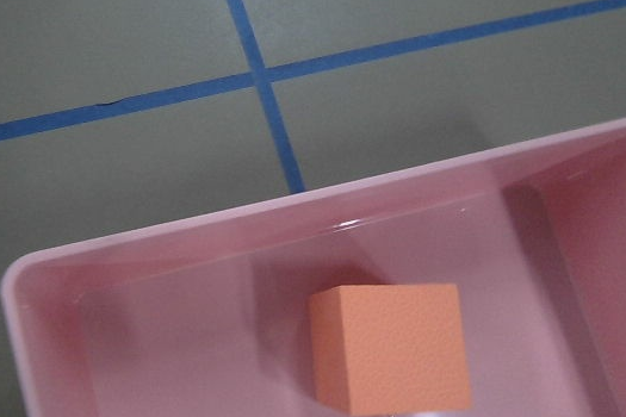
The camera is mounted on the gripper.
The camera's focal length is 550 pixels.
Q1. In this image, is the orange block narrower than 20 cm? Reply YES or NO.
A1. YES

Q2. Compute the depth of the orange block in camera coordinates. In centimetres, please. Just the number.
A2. 26.9

